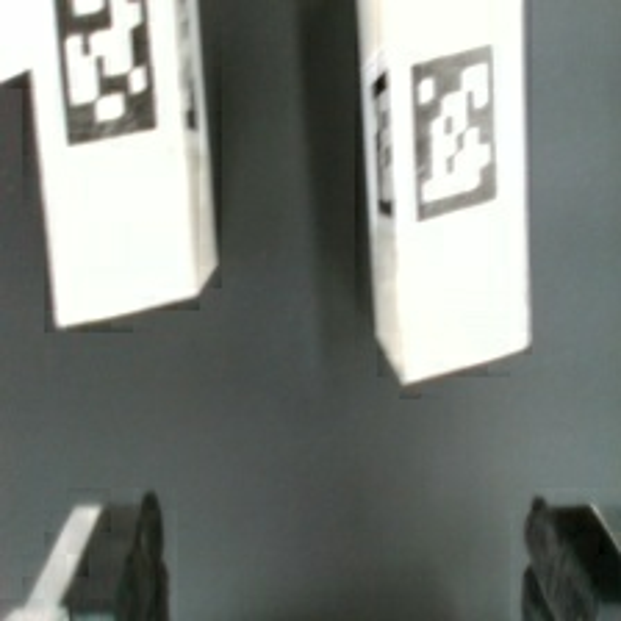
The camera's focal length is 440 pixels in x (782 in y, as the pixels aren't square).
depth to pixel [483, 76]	10 cm
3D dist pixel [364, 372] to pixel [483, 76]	6 cm
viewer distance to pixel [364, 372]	13 cm
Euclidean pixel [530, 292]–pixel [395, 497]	6 cm
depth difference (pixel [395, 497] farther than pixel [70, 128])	5 cm
